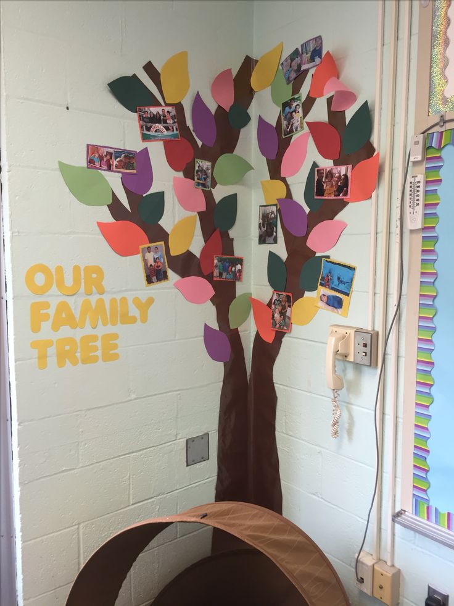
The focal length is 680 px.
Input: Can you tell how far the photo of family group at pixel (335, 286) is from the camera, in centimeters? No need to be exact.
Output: Maybe 228cm.
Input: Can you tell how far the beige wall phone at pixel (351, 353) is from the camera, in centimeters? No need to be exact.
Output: Maybe 220cm.
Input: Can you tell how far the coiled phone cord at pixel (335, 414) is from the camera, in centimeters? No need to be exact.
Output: Maybe 225cm.
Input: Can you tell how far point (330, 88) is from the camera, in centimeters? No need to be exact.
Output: Maybe 223cm.
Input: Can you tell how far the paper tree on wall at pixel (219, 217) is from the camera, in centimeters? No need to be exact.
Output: Maybe 247cm.
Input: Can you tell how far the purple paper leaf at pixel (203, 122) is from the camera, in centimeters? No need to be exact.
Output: Maybe 239cm.
